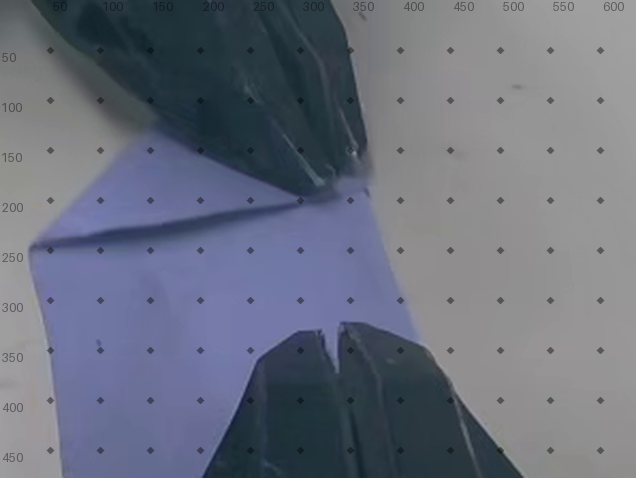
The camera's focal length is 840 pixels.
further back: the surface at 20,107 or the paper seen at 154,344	The surface at 20,107.
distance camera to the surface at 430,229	12.0 centimetres.
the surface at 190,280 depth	11.2 centimetres.
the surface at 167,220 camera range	12.0 centimetres.
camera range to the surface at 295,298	11.3 centimetres.
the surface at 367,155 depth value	12.6 centimetres.
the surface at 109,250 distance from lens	11.7 centimetres.
